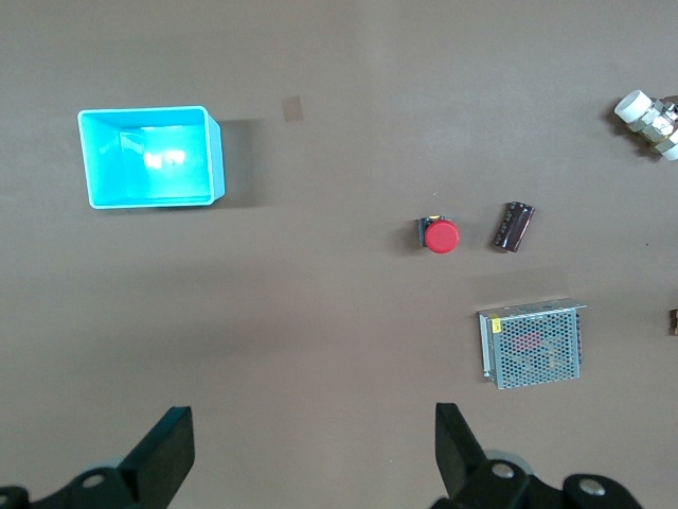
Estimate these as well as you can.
[request] Say whether the spot at (601, 458) sits closer to the lens than the spot at (331, 28) does.
[reply] No.
[request] What depth does the camera see the spot at (85, 362) at?
[reply] About 575 mm from the camera.
[request] How far does the spot at (37, 168) lie from the point of view of this shot?
[reply] Close to 529 mm.
[request] Where along the depth axis is the spot at (396, 426), counting from the camera?
[reply] Around 592 mm.
